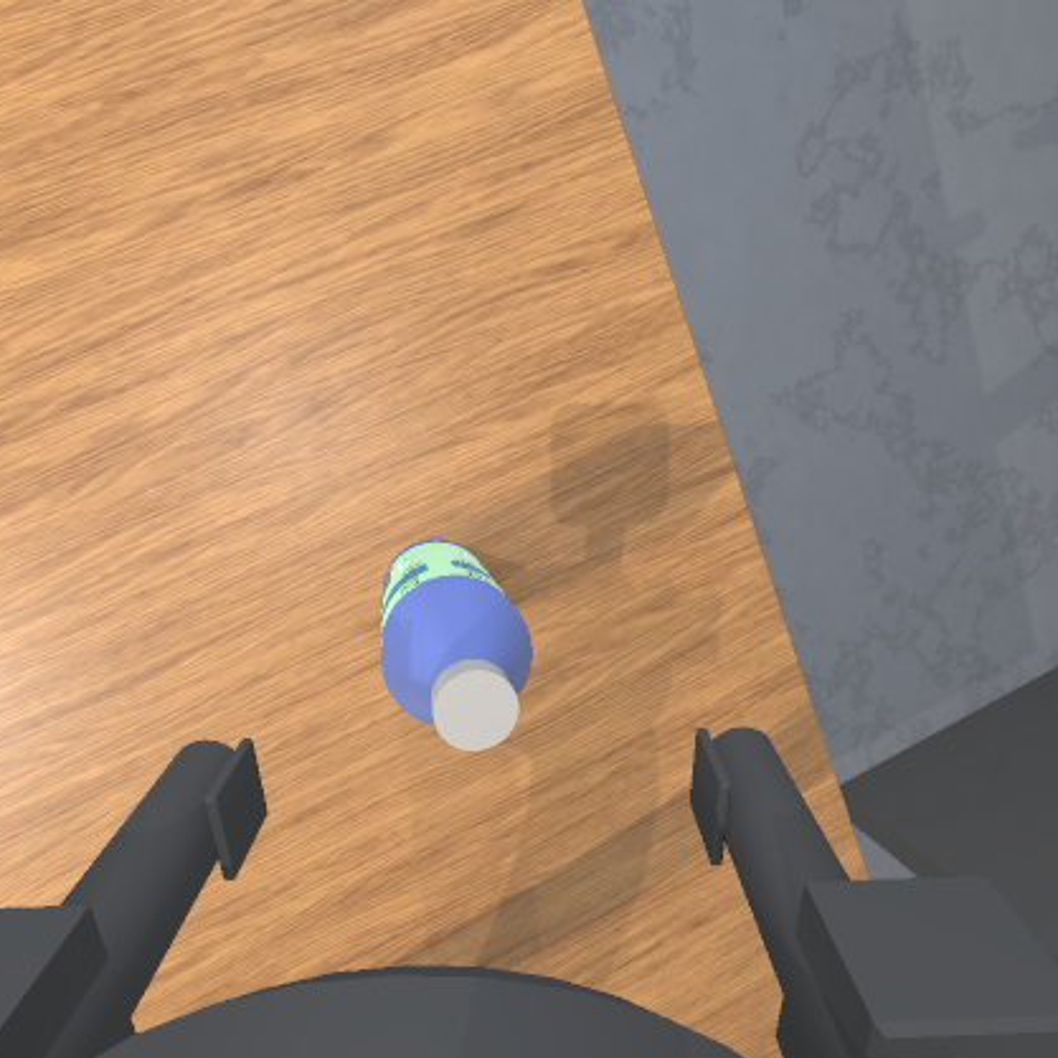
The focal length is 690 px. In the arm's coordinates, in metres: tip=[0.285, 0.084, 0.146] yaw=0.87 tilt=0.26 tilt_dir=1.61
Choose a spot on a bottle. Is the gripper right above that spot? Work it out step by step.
Bottle: at (450, 638)
Spot straight below the gripper: (429, 594)
Offset right in the image: about 0.006 m
Offset up in the image: about -0.012 m
Image right, in the arm's axes = (cos(yaw), sin(yaw)) = (cos(0.87), sin(0.87)) = (0.645, 0.764)
Image up, in the arm's axes = (-sin(yaw), cos(yaw)) = (-0.764, 0.645)
Move = offset right * image right + offset up * image up = 0.006 * (0.645, 0.764) + (-0.012) * (-0.764, 0.645) = (0.013, -0.003) m
Target = tip + move = (0.285, 0.084) + (0.013, -0.003) = (0.298, 0.081) m
Distance to move = sqrt(0.013^2 + (-0.003)^2) = 0.013 m
Lined up (within 0.02 m)? 0.013 < 0.02, so yes
